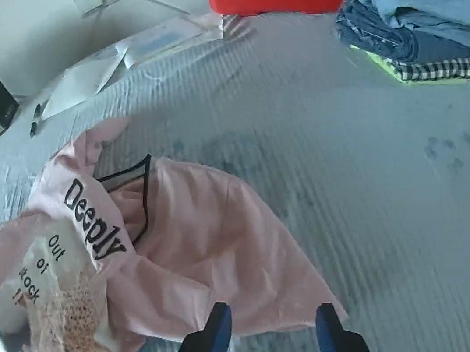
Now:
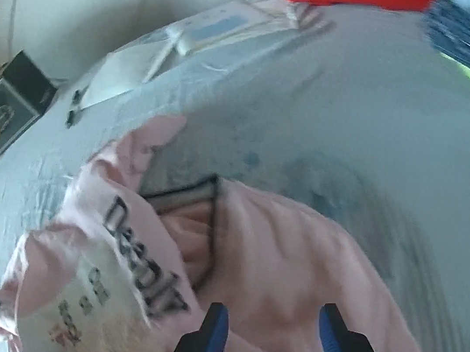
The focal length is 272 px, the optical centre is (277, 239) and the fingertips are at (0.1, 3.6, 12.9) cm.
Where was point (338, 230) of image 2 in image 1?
[241, 184]
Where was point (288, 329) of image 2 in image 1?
[203, 260]
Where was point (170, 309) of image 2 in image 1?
[112, 251]
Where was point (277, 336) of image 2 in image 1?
[195, 266]
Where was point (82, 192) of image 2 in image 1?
[46, 181]
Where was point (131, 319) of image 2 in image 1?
[82, 265]
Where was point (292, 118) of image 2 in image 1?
[212, 111]
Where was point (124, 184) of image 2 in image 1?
[81, 170]
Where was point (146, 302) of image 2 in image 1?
[95, 249]
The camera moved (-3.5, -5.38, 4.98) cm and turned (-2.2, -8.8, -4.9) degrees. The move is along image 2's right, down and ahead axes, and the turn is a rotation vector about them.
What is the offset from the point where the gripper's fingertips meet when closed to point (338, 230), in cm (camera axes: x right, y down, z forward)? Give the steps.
Match in image 1: (241, 184)
Lens distortion: small
Without the rotation = (241, 184) rotated by (2.2, 8.8, 4.9) degrees = (288, 172)
Shift in y = 172 - 230 = -58 px
Pixels from centre = 172 - 239 = -67 px
Depth = (focal length * move down - pixels from centre * move ahead) / shift = (272 * (-5.38) - (-67) * 4.98) / (-58) = (-1463.36 - (-333.66)) / (-58) = -1129.7 / (-58) = 19.5 cm
Right of the camera = (x - centre x) * depth / focal length = (338 - 277) * 19.5 / 272 = 4.4 cm
Down from the camera = (y - centre y) * depth / focal length = (230 - 239) * 19.5 / 272 = -0.6 cm
From the fingertips = (right, down, depth) - fingertips = (4.4, -0.6, 19.5) - (0.1, 3.6, 12.9) = (4.3, -4.2, 6.6) cm
Between the fingers? no
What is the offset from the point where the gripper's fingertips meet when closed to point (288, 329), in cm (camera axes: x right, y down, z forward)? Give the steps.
Match in image 1: (203, 260)
Lens distortion: small
Without the rotation = (203, 260) rotated by (2.2, 8.8, 4.9) degrees = (245, 245)
Shift in y = 245 - 329 = -84 px
Pixels from centre = 245 - 239 = 6 px
Depth = (focal length * move down - pixels from centre * move ahead) / shift = (272 * (-5.38) - 6 * 4.98) / (-84) = (-1463.36 - 29.88) / (-84) = -1493.24 / (-84) = 17.8 cm
Right of the camera ~ 0.7 cm
Down from the camera ~ 6.1 cm
From the fingertips = (right, down, depth) - fingertips = (0.7, 6.1, 17.8) - (0.1, 3.6, 12.9) = (0.6, 2.5, 4.9) cm
Between the fingers? no
